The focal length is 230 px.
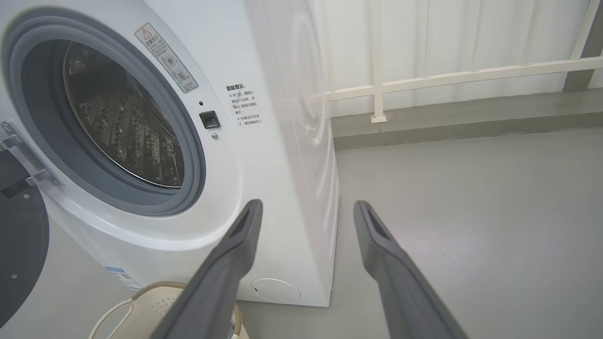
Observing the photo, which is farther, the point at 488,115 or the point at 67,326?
the point at 488,115

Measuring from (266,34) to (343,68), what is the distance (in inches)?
33.88

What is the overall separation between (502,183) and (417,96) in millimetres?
582

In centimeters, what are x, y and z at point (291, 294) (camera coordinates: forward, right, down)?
(47.5, -1.8, 25.7)

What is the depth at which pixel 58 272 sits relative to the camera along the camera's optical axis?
2.585ft

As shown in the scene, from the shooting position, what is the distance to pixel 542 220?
1.855 feet

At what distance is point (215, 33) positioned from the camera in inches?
8.62

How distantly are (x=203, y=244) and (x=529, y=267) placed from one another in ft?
2.270

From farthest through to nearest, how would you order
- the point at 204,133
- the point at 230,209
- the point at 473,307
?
the point at 473,307
the point at 230,209
the point at 204,133

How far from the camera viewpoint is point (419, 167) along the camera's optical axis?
86.8 cm

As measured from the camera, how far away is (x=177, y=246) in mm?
460

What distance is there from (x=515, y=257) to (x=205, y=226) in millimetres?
680

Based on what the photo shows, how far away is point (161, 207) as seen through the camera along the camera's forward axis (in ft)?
1.390

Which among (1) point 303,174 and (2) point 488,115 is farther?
(2) point 488,115

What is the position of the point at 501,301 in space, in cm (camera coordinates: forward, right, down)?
(44.2, 40.5, 26.4)

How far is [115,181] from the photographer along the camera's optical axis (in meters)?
0.455

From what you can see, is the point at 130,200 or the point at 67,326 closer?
the point at 130,200

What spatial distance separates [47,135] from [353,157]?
929 millimetres

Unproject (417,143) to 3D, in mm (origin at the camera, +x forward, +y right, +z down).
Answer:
(1008, 514, -115)

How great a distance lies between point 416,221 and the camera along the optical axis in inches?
26.09

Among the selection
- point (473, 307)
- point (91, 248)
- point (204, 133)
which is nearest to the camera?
point (204, 133)

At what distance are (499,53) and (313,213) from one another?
1049mm

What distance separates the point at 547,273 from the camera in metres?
0.461
